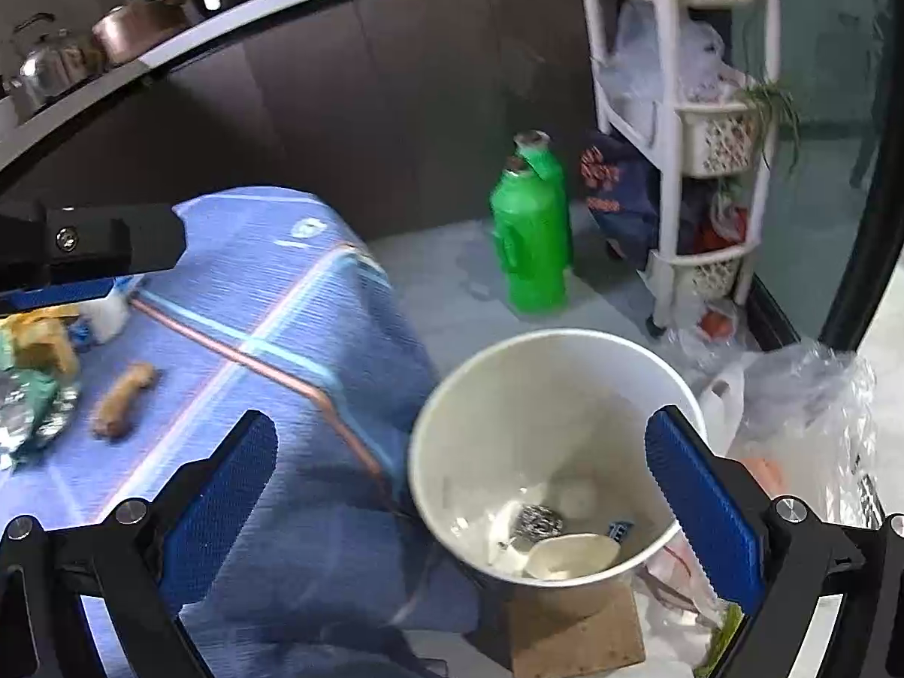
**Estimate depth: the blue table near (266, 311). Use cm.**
The blue table near (266, 311) sits about 29.9 cm away.

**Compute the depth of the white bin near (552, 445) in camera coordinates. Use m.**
0.438 m from the camera.

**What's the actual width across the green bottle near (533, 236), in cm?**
13.9 cm or so.

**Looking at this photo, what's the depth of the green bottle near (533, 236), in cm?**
Depth: 90.7 cm.

